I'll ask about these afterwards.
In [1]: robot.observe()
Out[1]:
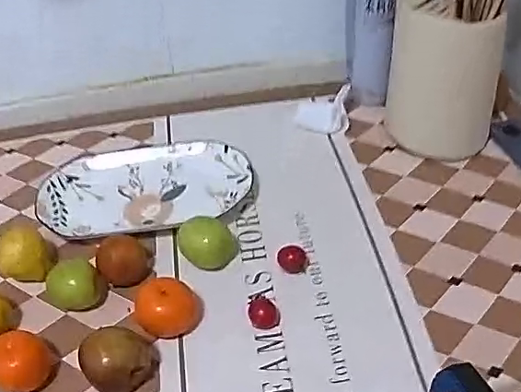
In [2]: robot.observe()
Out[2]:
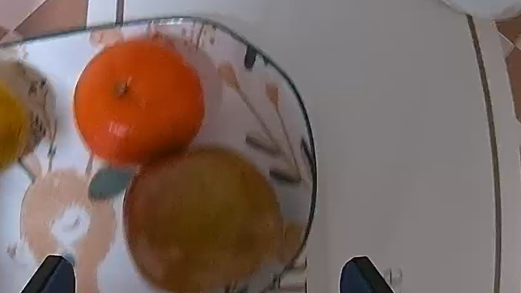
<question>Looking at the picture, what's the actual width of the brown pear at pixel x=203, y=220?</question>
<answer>6.2 centimetres</answer>
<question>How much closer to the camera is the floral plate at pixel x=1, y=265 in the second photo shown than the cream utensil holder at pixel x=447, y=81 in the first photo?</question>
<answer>42.4 centimetres</answer>
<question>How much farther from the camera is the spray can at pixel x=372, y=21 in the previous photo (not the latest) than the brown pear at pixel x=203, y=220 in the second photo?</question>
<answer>59.1 centimetres</answer>
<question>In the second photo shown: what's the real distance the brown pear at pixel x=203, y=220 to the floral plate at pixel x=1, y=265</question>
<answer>14.6 centimetres</answer>
